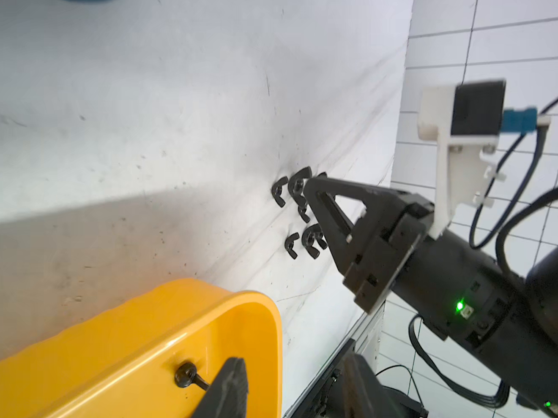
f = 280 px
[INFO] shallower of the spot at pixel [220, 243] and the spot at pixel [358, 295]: The spot at pixel [358, 295]
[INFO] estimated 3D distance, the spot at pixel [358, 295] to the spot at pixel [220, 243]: 11.3 cm
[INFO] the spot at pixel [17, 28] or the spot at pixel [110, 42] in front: The spot at pixel [17, 28]
